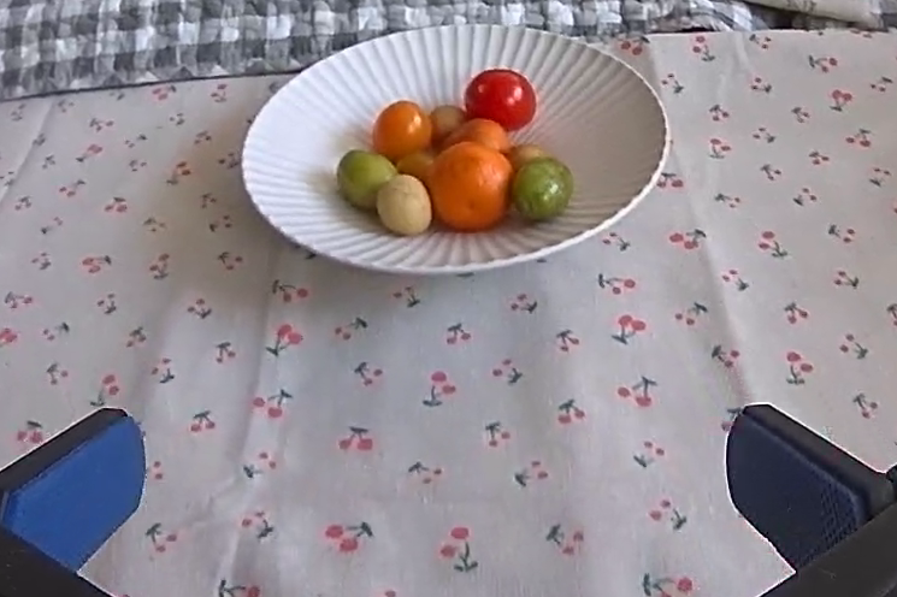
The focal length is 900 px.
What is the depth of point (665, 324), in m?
0.389
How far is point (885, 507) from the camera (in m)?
0.083
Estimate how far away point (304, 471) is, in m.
0.345
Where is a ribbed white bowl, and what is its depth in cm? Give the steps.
Location: (606, 137)
Edge pixels: (241, 158), (667, 144)
Span in the image = √((667 − 241)² + (158 − 144)²) = 426 px
Physical span ≈ 21.1 cm
Distance from the camera = focal length × physical span / span in the image = 900 × 21.1 / 426 = 44.6 cm
